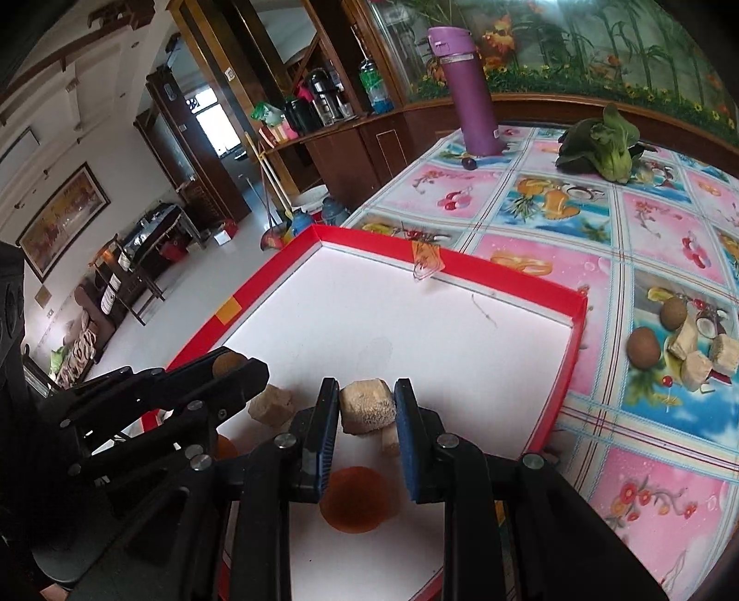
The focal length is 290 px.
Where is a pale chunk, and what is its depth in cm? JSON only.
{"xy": [368, 405], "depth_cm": 10.9}
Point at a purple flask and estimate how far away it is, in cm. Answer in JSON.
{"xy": [478, 111], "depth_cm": 32.3}
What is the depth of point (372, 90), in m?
1.063
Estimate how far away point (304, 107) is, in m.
1.283
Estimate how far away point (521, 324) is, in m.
0.167
